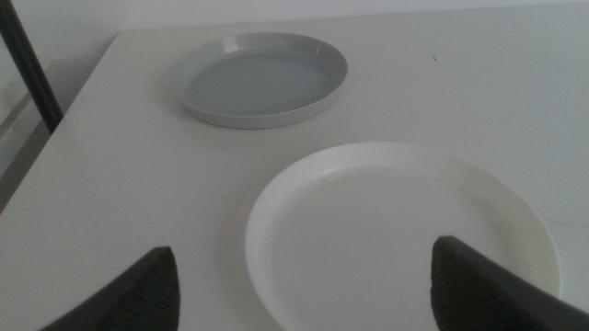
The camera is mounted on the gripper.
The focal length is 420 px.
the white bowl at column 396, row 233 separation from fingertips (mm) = 189
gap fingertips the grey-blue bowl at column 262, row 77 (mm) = 393
